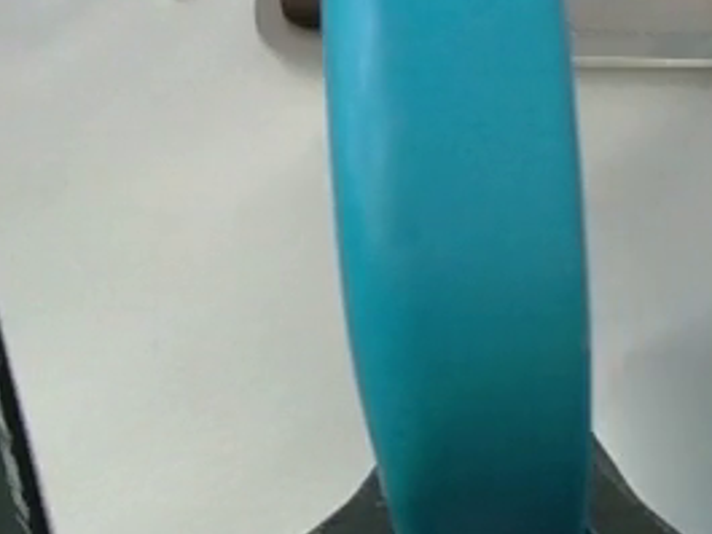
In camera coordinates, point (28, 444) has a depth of 43.5 cm.
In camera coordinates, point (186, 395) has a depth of 41.4 cm.
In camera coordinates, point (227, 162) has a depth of 45.7 cm.
